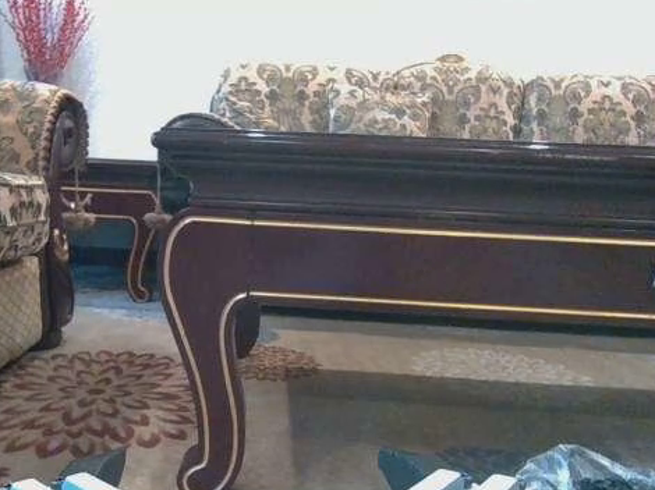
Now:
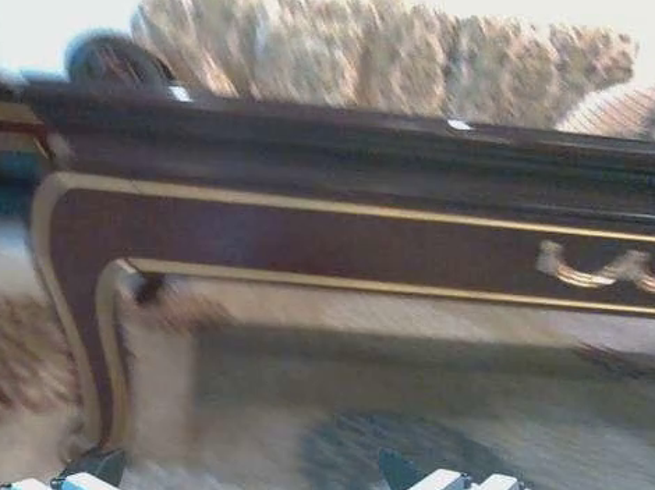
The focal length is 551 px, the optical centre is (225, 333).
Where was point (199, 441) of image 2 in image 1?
[305, 474]
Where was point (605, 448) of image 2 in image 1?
out of view
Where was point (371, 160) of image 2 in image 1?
[469, 186]
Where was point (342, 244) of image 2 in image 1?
[444, 267]
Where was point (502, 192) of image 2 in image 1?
[602, 209]
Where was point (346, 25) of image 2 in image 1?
[412, 94]
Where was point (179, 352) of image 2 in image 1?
[274, 397]
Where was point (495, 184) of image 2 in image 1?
[594, 202]
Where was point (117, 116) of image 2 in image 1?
[237, 160]
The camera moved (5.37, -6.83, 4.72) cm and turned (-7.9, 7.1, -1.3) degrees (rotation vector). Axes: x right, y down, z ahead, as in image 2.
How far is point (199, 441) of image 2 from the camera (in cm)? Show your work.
Match in image 1: (305, 474)
Lens distortion: small
Without the rotation = (305, 474) rotated by (7.9, -7.1, 1.3) degrees = (233, 395)
Parallax in y = 395 - 441 = -46 px
Pixels from centre = 395 - 333 = 62 px
Depth = (focal length * move down - pixels from centre * move ahead) / parallax = (551 * (-6.83) - 62 * 4.72) / (-46) = (-3763.33 - 292.64) / (-46) = -4055.97 / (-46) = 88.2 cm
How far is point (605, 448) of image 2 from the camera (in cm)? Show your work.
Match in image 1: out of view, so can't triangulate
Estimated depth ~ 97.8 cm
